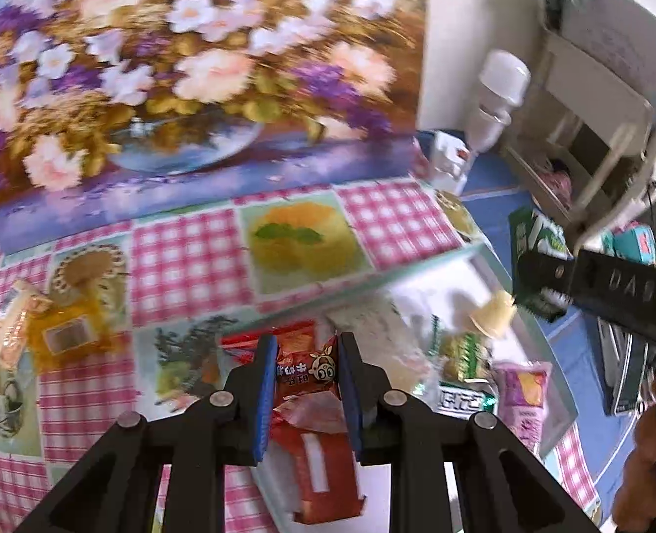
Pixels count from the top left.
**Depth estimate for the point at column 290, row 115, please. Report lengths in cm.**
Around 29.1 cm

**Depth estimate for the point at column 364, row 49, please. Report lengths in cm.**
Around 26.2 cm

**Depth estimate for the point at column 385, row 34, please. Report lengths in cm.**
Around 25.5 cm

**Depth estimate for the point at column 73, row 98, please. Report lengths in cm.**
Around 18.4 cm

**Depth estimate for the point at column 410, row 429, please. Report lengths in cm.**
Around 6.7 cm

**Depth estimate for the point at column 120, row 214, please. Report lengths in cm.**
Around 28.7 cm

